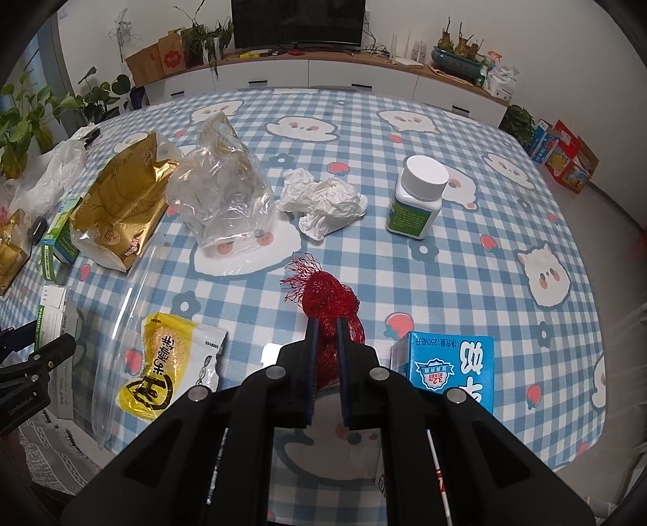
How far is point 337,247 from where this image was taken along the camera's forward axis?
217 mm

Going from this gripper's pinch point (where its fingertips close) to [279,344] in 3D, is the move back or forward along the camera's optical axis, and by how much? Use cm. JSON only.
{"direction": "forward", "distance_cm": 4.3}

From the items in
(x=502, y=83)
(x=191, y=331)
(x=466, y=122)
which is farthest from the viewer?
(x=502, y=83)

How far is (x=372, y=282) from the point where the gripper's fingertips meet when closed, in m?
0.082

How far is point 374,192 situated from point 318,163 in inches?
3.00

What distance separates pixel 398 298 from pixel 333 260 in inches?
2.45

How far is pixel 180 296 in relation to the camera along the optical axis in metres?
0.184

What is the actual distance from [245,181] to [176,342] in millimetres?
142

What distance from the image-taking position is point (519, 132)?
107.7cm

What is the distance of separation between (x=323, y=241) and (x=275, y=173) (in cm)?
10.9

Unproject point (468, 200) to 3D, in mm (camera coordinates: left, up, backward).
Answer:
(-169, 77, -263)

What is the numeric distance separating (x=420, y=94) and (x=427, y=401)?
4.748ft

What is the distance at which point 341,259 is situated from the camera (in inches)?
8.30

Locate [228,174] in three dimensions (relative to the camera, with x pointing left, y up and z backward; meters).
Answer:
(0.083, 0.072, -0.182)

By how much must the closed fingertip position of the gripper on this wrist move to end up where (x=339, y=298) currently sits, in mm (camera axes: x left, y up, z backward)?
(-4, 18, -1)

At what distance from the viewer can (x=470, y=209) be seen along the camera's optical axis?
0.254 meters

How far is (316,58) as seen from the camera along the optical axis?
0.952 m

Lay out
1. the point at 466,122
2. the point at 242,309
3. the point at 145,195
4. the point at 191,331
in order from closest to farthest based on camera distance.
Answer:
the point at 191,331 → the point at 242,309 → the point at 145,195 → the point at 466,122

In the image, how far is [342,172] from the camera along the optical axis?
0.269m

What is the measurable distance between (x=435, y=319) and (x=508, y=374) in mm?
91

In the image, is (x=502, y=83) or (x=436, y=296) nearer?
(x=436, y=296)

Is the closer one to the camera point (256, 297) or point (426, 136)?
point (256, 297)

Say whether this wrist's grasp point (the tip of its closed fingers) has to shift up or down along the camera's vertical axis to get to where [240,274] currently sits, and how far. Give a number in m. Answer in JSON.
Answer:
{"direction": "up", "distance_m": 0.028}

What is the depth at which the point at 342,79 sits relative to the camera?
1.052m

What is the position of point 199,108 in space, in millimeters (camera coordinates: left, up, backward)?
(254, 301, -368)

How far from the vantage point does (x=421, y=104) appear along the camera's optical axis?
1.331 ft

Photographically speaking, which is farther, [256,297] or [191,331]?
[256,297]
